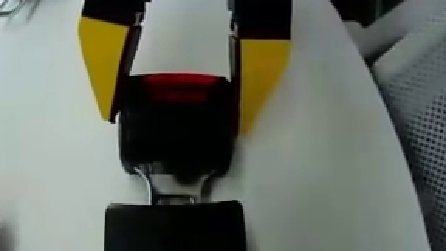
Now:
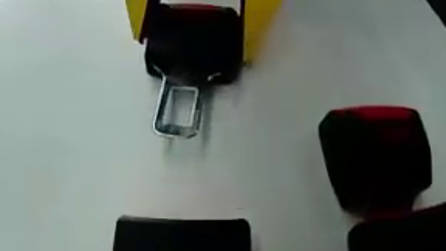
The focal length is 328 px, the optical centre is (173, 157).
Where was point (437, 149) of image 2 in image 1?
[269, 128]
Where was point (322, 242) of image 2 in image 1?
[83, 225]
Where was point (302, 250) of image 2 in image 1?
[61, 231]
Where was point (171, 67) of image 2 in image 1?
moved
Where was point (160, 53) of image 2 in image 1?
moved
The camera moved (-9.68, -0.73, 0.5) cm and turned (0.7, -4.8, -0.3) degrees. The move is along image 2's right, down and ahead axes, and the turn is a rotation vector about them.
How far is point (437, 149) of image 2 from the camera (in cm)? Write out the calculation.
Same point in image 1: (269, 128)
Lens distortion: too large to triangulate
Depth ≈ 15.0 cm
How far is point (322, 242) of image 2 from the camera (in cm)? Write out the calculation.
Same point in image 1: (83, 225)
Lens distortion: too large to triangulate
Depth ≈ 13.6 cm
